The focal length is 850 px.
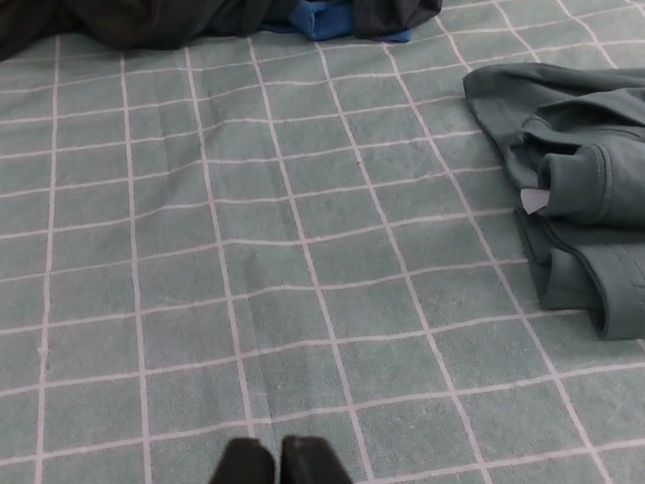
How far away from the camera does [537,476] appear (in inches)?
14.31

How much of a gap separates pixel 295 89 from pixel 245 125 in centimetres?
5.3

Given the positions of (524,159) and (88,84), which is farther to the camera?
(88,84)

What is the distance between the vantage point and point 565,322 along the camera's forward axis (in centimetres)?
43.0

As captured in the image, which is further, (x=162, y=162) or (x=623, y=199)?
(x=162, y=162)

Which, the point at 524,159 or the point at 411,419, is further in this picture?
the point at 524,159

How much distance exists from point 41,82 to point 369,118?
239 millimetres

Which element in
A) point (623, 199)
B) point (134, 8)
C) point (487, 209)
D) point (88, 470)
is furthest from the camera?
point (134, 8)

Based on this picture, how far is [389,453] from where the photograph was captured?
0.372m

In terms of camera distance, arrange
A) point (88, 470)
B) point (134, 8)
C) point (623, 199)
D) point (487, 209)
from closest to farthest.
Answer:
point (88, 470) < point (623, 199) < point (487, 209) < point (134, 8)

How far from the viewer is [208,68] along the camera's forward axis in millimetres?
617

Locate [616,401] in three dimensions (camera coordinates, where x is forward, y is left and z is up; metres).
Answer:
(0.393, -0.132, -0.072)

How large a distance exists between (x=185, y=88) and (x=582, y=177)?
0.288 m

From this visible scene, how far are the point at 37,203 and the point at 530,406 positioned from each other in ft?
1.005

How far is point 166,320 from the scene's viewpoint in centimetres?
43.1

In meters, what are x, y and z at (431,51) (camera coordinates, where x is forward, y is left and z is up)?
(0.629, -0.078, 0.137)

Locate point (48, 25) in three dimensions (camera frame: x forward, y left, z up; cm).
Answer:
(64.3, 20.8, 16.4)

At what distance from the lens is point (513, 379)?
1.320ft

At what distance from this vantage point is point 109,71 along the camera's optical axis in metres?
0.618

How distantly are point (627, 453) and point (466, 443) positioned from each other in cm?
6.7

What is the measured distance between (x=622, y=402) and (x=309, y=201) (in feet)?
0.672

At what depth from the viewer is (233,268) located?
0.459 m

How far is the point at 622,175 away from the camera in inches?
17.05
